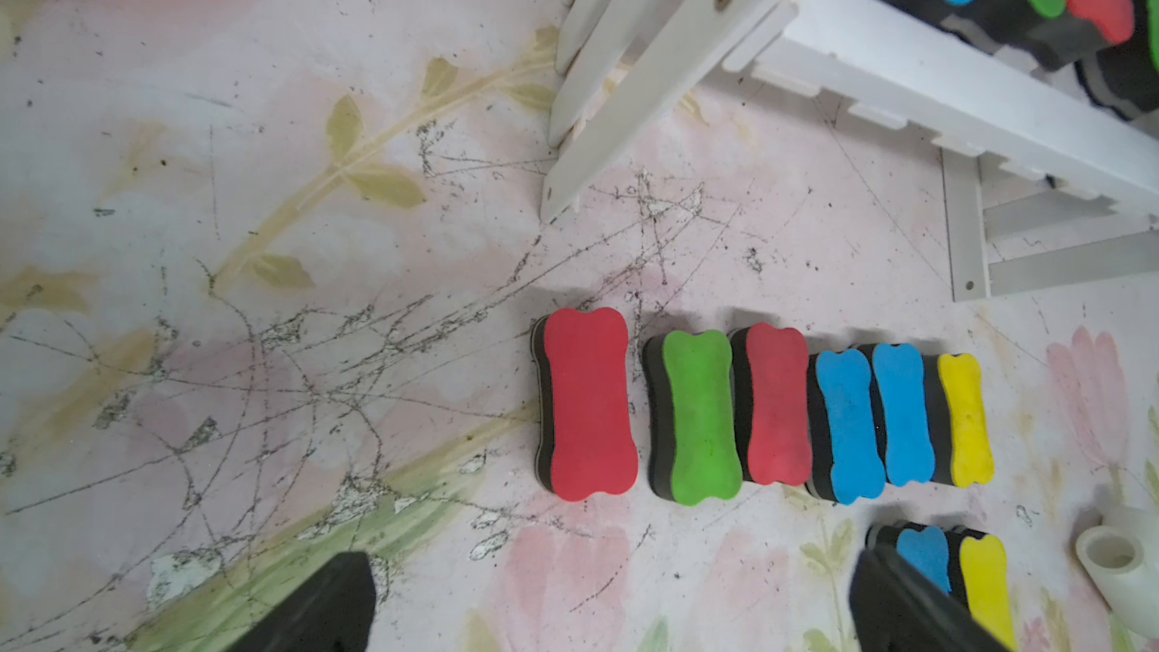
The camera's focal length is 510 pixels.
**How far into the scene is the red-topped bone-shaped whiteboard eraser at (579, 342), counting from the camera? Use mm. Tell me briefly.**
In camera coordinates, the red-topped bone-shaped whiteboard eraser at (579, 342) has a depth of 209 mm.

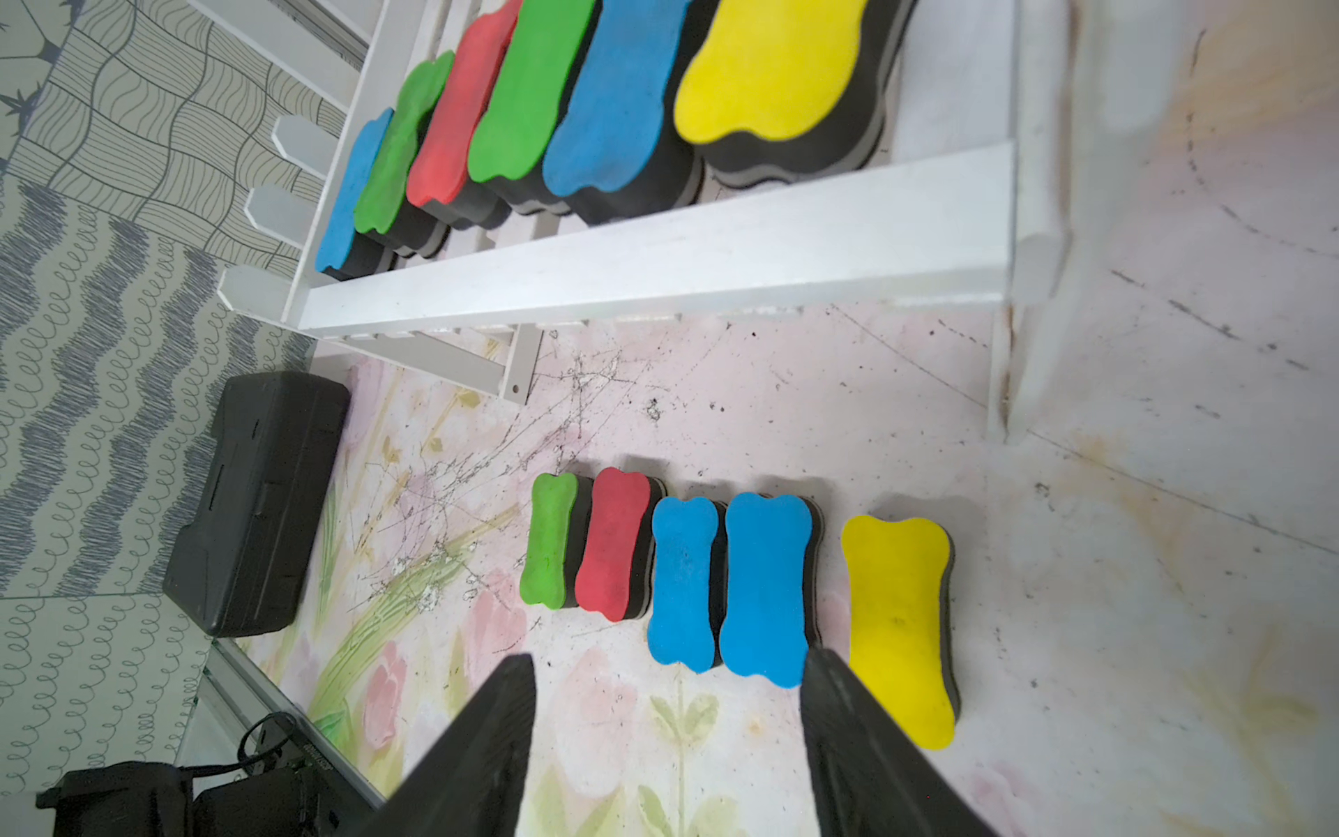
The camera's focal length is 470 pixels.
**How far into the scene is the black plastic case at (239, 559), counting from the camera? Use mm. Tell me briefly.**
In camera coordinates, the black plastic case at (239, 559) has a depth of 421 mm.

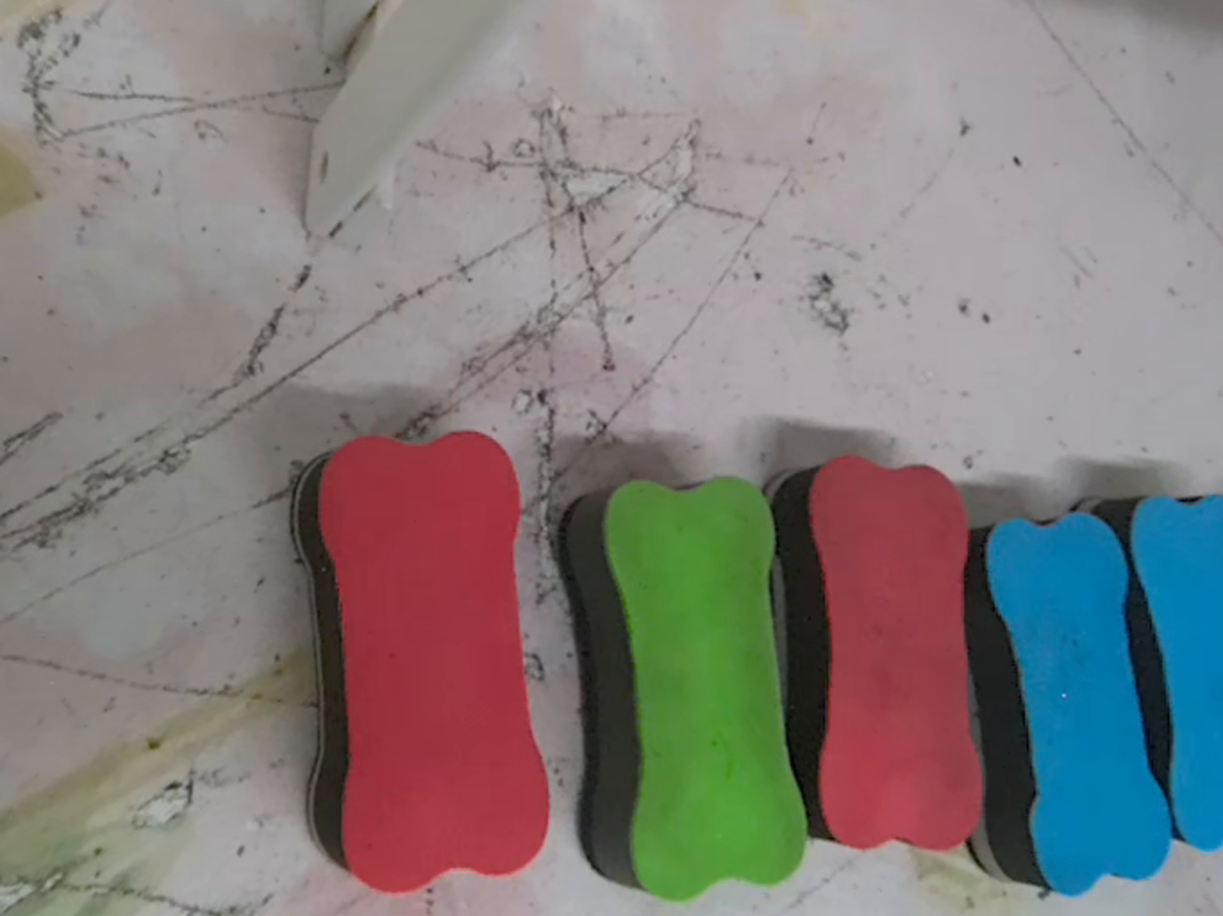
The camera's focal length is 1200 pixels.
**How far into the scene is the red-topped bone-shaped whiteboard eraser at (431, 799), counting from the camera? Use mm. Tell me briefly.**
In camera coordinates, the red-topped bone-shaped whiteboard eraser at (431, 799) has a depth of 203 mm.

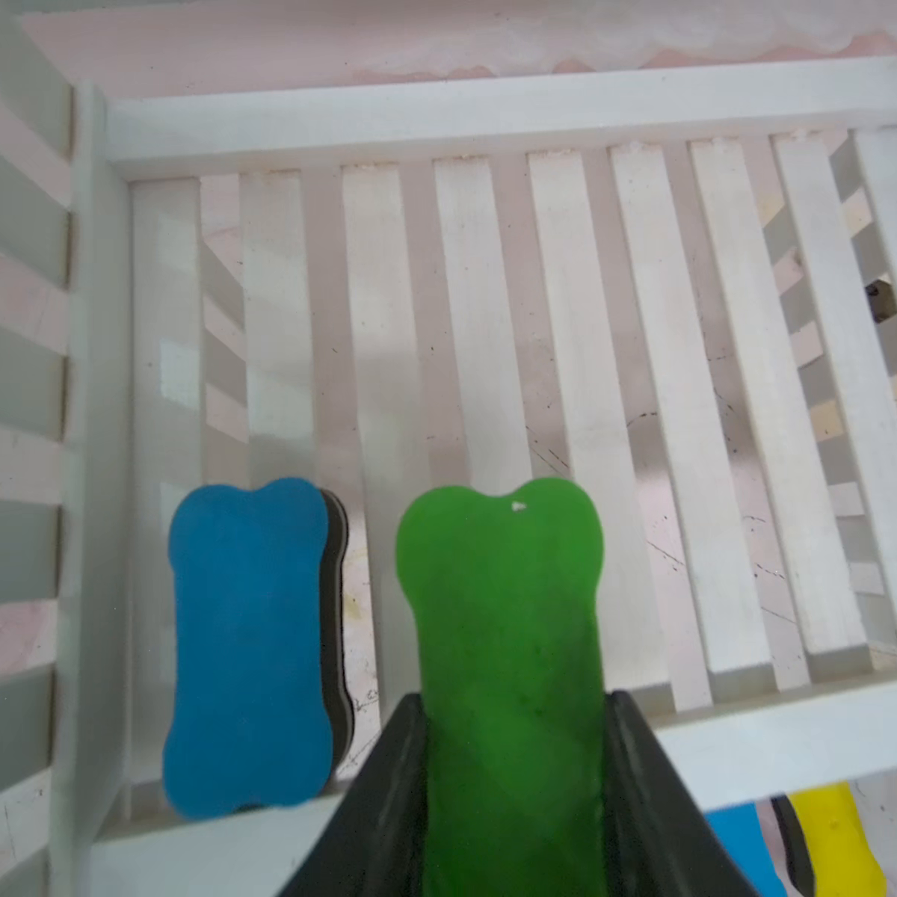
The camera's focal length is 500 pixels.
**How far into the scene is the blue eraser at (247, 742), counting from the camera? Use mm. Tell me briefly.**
In camera coordinates, the blue eraser at (247, 742) has a depth of 115 mm.

